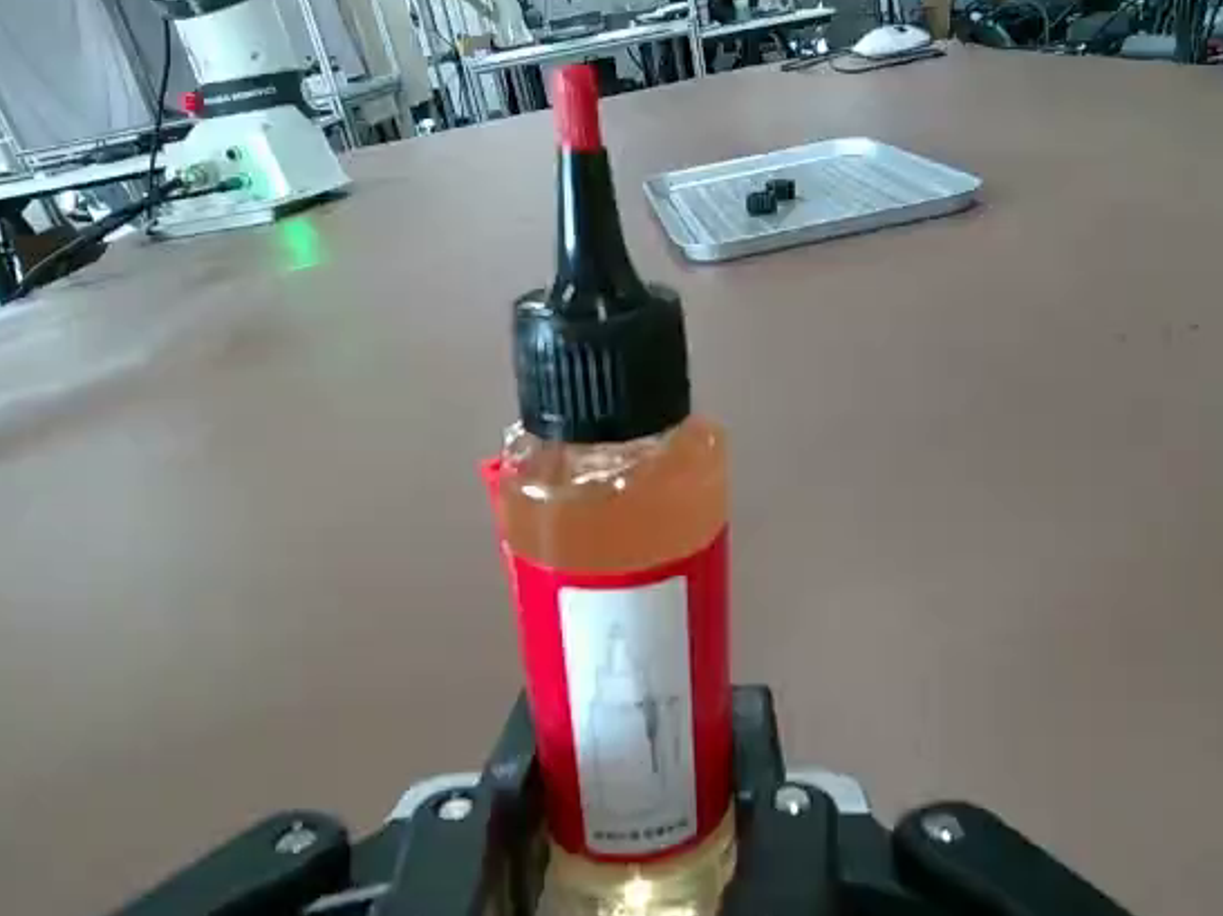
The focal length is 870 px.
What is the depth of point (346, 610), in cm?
26.4
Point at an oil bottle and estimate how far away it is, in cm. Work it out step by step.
Location: (610, 471)
Opposite edges: (498, 511), (724, 506)
Size in the image = √((724 − 498)² + (511 − 506)²) = 226 px
Actual size ≈ 2.9 cm
Distance from the camera = focal length × actual size ÷ size in the image = 870 × 2.9 ÷ 226 = 11.2 cm
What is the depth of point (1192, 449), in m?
0.264
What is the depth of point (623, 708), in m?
0.114
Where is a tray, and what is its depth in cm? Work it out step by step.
Location: (859, 184)
Opposite edges: (662, 222), (948, 165)
Size in the image = √((948 − 662)² + (222 − 165)²) = 292 px
Actual size ≈ 20.2 cm
Distance from the camera = focal length × actual size ÷ size in the image = 870 × 20.2 ÷ 292 = 60.2 cm
